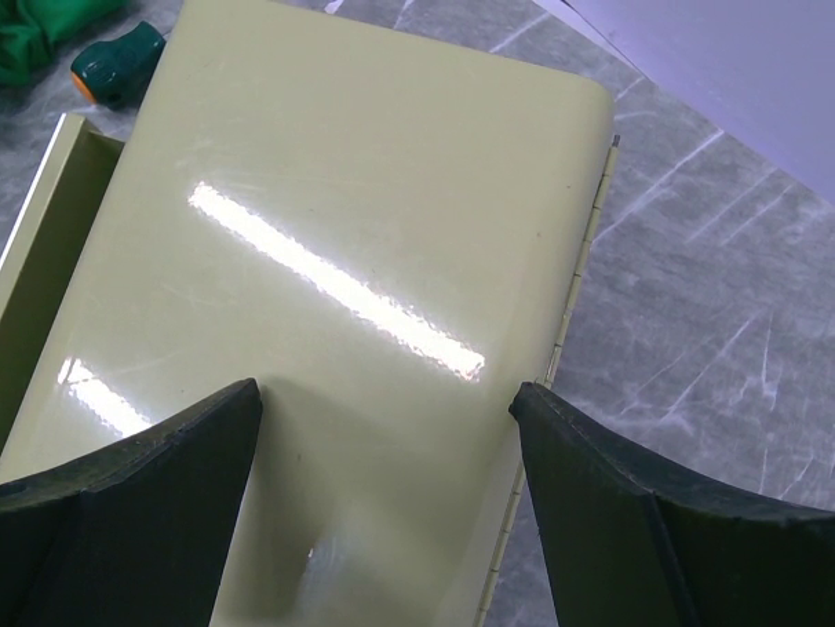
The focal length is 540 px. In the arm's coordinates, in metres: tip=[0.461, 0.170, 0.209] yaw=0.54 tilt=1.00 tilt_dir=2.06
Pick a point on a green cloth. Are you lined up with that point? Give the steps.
Green cloth: pixel (3, 37)
Going straight down, the gripper lands at: (385, 395)
Offset right in the image ≈ -0.229 m
Offset up in the image ≈ 0.214 m
Image right, in the arm's axes = (cos(yaw), sin(yaw)) = (cos(0.54), sin(0.54)) = (0.858, 0.514)
Image up, in the arm's axes = (-sin(yaw), cos(yaw)) = (-0.514, 0.858)
Move = offset right · image right + offset up · image up = -0.229 · (0.858, 0.514) + 0.214 · (-0.514, 0.858) = (-0.306, 0.066) m
New position = tip + move = (0.461, 0.170) + (-0.306, 0.066) = (0.155, 0.236) m
Length of the move = √((-0.306)² + 0.066²) = 0.313 m
Lined up (within 0.02 m)? 0.313 ≥ 0.02, so no
